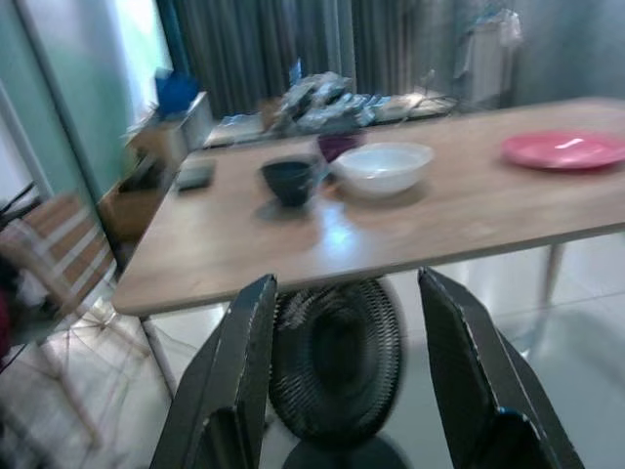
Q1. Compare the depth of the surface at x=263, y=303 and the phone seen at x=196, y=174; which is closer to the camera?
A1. The surface at x=263, y=303

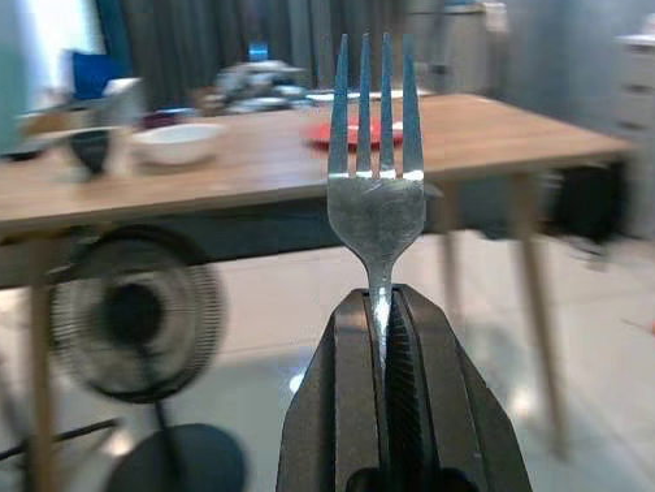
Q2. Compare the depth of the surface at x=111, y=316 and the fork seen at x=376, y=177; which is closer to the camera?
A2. The fork seen at x=376, y=177

